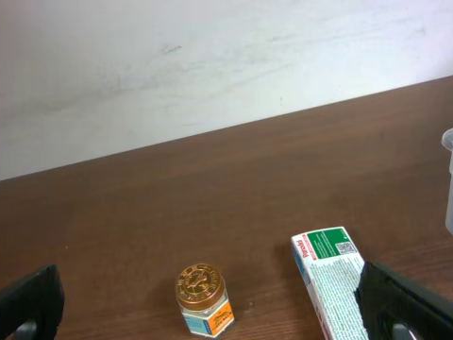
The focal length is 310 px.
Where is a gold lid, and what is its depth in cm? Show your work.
Location: (200, 282)
Opposite edges: (176, 287), (225, 287)
Size in the image = 225 - 176 = 49 px
Actual size ≈ 3.9 cm
Distance = focal length * actual size / size in the image = 310 * 3.9 / 49 = 24.7 cm
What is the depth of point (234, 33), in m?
0.55
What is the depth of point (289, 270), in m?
0.30
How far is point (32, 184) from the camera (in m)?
0.61
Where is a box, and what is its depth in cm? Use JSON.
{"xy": [328, 259], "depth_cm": 26.3}
